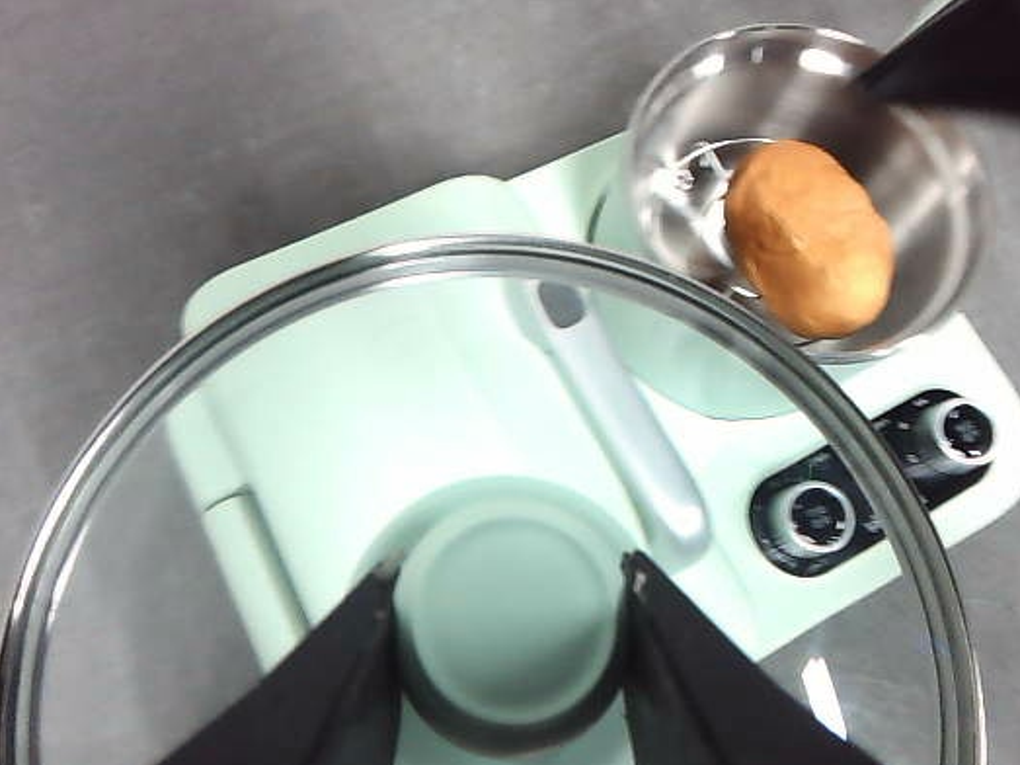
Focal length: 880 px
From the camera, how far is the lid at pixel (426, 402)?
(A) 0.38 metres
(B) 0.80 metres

(A)

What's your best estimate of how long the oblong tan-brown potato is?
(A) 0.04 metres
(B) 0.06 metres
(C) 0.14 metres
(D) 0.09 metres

(D)

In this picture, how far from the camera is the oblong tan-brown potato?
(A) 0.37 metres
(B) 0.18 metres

(A)

